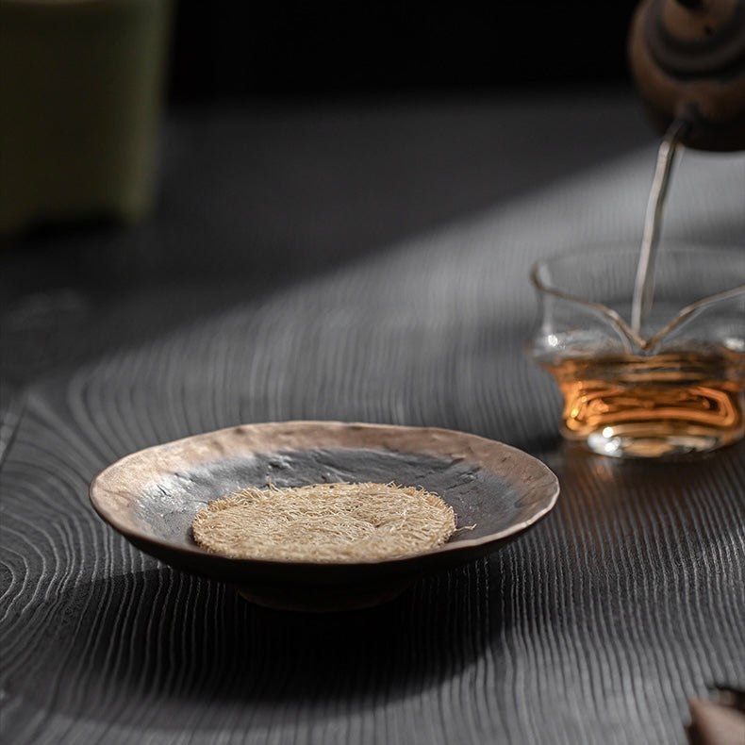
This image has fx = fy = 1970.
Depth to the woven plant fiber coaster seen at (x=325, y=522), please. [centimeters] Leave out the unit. 55.5
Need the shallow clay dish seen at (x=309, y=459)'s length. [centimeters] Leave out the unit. 13.6
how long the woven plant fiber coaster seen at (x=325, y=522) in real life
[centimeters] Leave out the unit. 7.4
